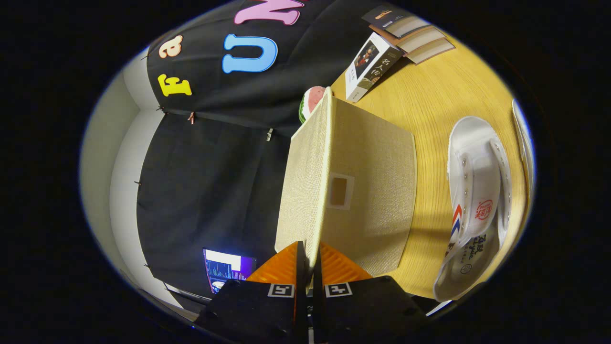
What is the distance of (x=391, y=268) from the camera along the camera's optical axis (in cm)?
16.8

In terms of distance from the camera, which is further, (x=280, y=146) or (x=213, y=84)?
(x=280, y=146)

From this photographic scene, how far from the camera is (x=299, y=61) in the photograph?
1.852 feet

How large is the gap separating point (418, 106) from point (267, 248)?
1225 mm

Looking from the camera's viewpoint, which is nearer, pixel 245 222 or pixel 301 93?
pixel 301 93

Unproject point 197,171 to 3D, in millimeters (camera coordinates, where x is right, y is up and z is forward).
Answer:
(-873, 60, 993)

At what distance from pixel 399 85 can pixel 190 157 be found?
138.5 centimetres

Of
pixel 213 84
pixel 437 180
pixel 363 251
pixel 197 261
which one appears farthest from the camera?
pixel 197 261

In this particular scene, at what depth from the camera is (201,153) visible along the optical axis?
1.024 metres

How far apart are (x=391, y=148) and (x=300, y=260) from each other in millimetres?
174

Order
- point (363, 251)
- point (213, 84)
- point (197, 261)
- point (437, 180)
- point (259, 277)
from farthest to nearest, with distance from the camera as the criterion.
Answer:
1. point (197, 261)
2. point (213, 84)
3. point (437, 180)
4. point (363, 251)
5. point (259, 277)

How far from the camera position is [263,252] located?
100.9cm

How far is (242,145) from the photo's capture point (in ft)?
3.726

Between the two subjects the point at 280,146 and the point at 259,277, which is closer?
the point at 259,277

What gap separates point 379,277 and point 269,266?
0.072 m

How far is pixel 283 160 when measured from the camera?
1201 mm

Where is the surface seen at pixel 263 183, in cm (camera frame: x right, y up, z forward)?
(-34.7, -4.4, 113.4)

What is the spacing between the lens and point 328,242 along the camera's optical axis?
134 mm

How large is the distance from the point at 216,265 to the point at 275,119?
121.2 cm

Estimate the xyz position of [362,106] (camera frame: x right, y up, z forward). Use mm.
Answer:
(150, 234, 389)

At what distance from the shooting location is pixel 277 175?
117.2 centimetres

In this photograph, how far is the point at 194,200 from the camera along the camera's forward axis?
93.9 centimetres

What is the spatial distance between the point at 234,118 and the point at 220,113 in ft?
0.456
